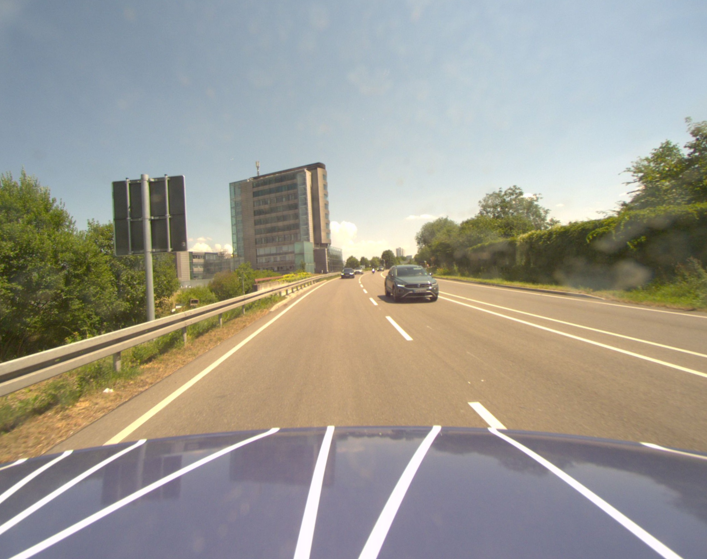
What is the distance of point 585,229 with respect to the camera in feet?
53.5

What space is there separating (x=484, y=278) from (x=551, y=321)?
19.2 metres

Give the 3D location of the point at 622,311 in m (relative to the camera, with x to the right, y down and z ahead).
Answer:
(8.35, 0.97, 10.52)

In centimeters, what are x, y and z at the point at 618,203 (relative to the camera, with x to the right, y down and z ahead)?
(1596, -461, 2015)

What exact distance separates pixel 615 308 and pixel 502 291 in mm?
6518

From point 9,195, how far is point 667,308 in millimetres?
23534

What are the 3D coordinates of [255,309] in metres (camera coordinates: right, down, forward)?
(-3.79, 1.13, 11.85)

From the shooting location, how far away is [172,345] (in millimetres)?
6162

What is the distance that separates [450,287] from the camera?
21.8 meters

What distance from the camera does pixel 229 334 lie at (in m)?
8.15

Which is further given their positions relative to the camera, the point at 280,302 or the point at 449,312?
the point at 280,302

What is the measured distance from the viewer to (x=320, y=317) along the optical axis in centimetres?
1054

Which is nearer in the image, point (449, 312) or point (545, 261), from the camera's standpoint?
point (449, 312)

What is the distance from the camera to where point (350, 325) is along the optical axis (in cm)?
919

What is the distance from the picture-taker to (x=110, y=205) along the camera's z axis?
7.76 m

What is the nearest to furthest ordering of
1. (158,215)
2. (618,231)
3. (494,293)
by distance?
(158,215) → (618,231) → (494,293)

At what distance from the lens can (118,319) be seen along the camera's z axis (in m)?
20.3

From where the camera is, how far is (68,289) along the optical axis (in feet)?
38.8

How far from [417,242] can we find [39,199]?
69185 millimetres

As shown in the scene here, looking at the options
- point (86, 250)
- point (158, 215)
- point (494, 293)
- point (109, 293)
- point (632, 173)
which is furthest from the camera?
point (632, 173)

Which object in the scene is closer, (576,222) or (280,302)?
(280,302)

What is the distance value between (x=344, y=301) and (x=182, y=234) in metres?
8.91

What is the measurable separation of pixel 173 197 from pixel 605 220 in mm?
18116
